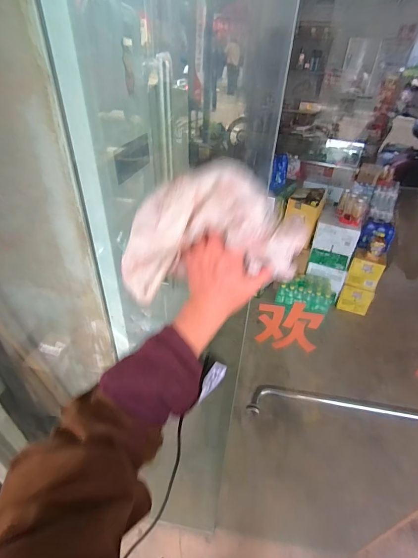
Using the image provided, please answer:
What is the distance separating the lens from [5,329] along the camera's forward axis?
1.21 meters

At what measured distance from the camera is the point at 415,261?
213.2 centimetres

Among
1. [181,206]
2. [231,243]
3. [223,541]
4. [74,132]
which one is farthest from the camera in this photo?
[223,541]

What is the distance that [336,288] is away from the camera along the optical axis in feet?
7.08

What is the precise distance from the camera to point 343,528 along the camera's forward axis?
128.4 centimetres

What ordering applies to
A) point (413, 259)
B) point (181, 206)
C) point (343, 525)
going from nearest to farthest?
1. point (181, 206)
2. point (343, 525)
3. point (413, 259)

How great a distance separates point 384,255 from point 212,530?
1.86m

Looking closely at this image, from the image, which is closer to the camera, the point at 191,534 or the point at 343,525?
the point at 191,534

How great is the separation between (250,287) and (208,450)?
1.24 meters

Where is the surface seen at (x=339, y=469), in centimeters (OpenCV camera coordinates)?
(61.2, 89.4, 140.3)

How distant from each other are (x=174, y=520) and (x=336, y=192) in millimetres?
2187

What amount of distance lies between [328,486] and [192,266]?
59.36 inches

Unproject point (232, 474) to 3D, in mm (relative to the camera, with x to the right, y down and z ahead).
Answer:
(101, 835, 1278)

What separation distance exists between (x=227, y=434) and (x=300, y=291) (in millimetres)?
1106

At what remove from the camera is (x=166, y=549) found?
1149 millimetres

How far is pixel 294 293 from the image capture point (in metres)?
2.10

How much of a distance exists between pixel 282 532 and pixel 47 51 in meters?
1.68

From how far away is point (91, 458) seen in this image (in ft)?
0.91

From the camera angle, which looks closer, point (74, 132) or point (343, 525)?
point (74, 132)

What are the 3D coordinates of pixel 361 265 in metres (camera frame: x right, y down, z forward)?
(1.072, -0.096, 2.097)

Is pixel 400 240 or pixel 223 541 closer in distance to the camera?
pixel 223 541

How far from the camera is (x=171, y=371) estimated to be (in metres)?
0.34

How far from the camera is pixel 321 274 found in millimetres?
2171
